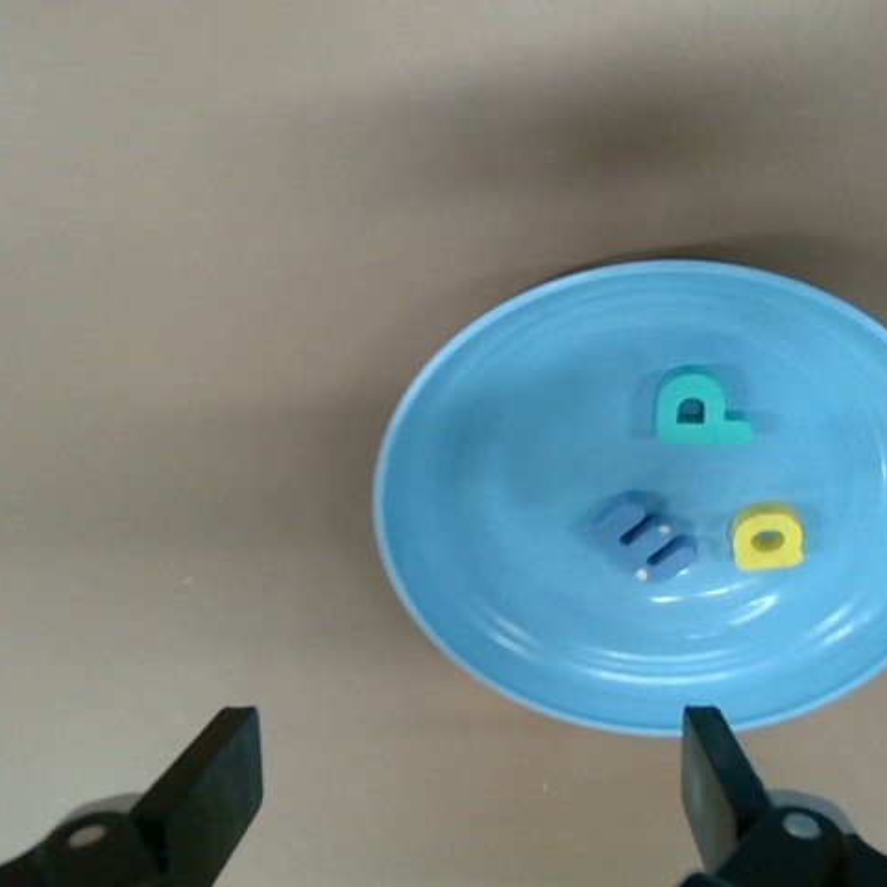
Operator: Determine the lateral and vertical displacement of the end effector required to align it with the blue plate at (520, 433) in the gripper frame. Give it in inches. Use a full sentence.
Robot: To face the blue plate at (520, 433) head-on, the hand should translate 0.4 in right and 2.4 in up.
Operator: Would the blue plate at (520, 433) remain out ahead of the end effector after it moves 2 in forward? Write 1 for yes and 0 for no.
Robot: 1
